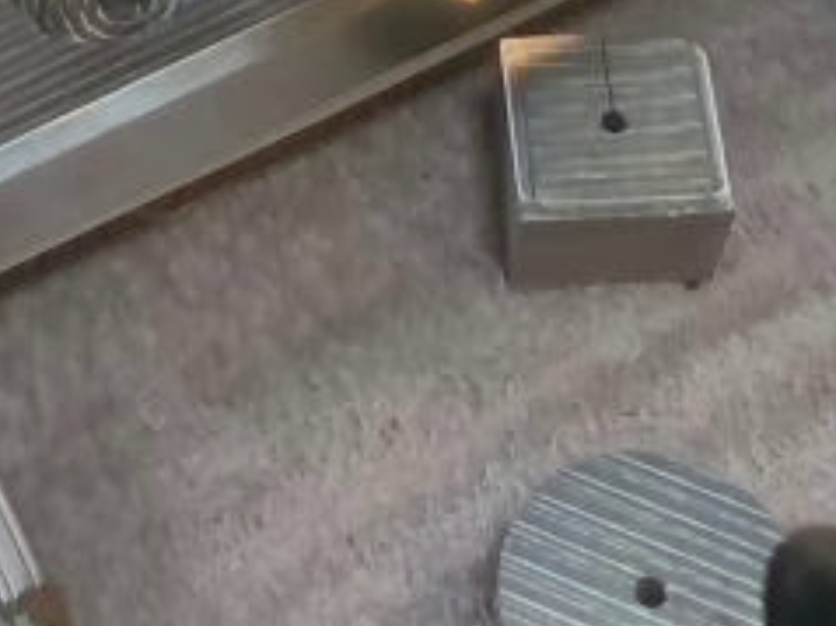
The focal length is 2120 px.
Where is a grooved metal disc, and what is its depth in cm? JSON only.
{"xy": [631, 568], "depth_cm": 35.4}
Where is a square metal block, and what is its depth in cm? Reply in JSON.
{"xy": [617, 169], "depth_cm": 39.2}
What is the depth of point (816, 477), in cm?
38.8
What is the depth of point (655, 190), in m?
0.389
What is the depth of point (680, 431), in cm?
39.4
